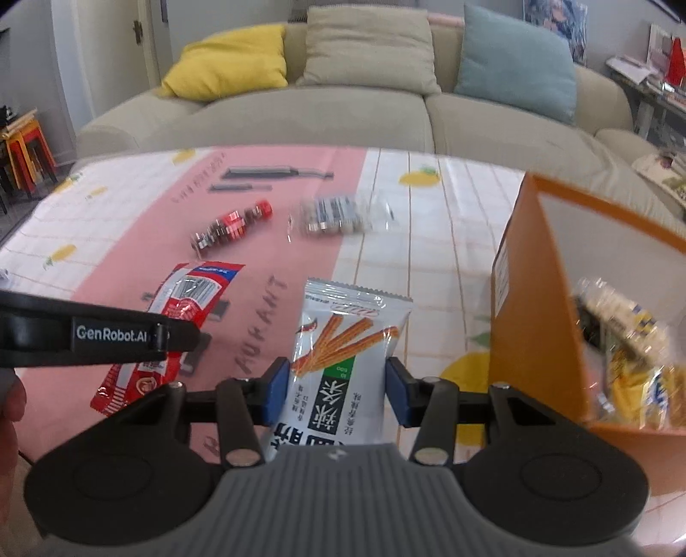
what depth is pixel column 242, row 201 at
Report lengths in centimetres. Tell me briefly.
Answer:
Around 39.9 cm.
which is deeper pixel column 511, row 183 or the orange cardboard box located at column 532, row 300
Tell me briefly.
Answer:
It would be pixel column 511, row 183.
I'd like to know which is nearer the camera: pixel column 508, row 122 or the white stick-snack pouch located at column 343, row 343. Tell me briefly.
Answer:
I'd say the white stick-snack pouch located at column 343, row 343.
